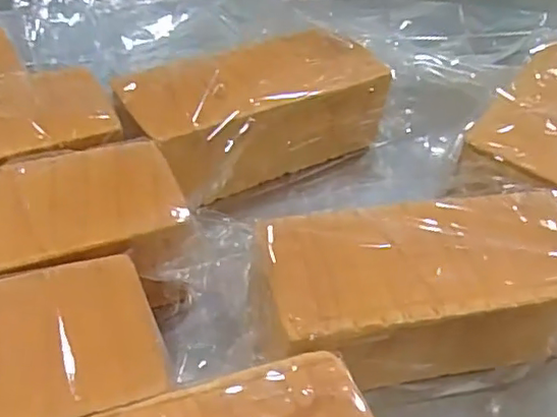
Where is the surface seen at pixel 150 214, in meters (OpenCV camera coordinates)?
(-0.127, 0.006, 0.601)

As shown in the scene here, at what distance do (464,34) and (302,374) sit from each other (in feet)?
2.631

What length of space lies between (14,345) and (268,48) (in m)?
0.514

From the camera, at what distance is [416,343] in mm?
563

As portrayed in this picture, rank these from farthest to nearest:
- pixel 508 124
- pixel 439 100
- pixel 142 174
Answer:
pixel 439 100, pixel 508 124, pixel 142 174

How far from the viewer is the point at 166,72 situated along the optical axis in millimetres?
751

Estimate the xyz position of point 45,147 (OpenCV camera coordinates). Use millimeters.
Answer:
(-246, -64, 638)

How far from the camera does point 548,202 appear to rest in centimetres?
68.3

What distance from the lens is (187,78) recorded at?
0.737 meters

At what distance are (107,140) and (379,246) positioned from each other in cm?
31.8

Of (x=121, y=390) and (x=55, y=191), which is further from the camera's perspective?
(x=55, y=191)

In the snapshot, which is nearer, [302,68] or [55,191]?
[55,191]

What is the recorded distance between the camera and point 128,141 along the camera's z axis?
0.655 meters

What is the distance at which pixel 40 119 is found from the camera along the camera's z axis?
0.642m

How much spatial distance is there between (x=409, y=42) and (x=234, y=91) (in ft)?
1.348

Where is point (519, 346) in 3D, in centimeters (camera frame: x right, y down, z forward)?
(23.3, 13.4, 59.8)

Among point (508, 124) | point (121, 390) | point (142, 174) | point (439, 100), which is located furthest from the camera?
point (439, 100)

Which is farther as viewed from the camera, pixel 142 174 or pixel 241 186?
pixel 241 186

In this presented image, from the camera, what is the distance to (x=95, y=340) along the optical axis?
18.86 inches

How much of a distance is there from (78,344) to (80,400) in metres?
0.046

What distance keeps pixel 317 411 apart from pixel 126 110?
1.356 ft

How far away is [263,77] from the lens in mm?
776

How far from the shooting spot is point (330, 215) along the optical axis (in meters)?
0.615
